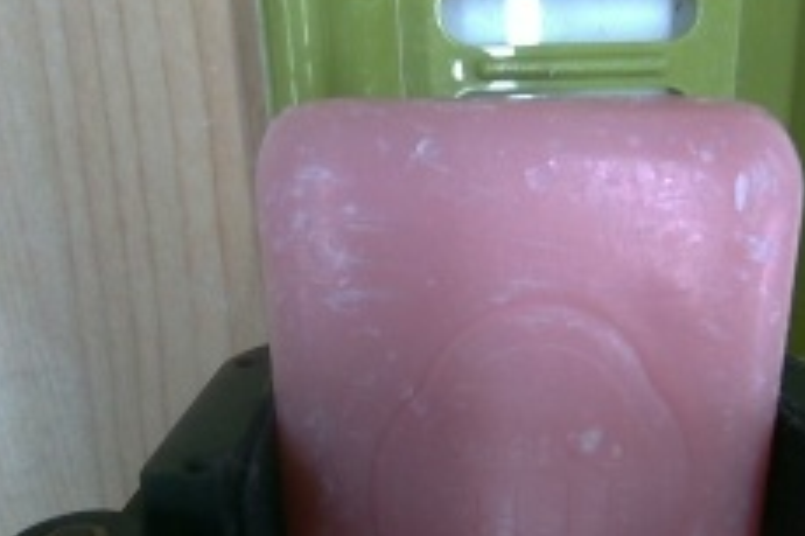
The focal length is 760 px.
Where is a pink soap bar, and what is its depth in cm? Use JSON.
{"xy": [526, 250], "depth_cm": 6.1}
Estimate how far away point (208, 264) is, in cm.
13.4
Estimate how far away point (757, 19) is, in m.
0.122
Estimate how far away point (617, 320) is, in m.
0.062
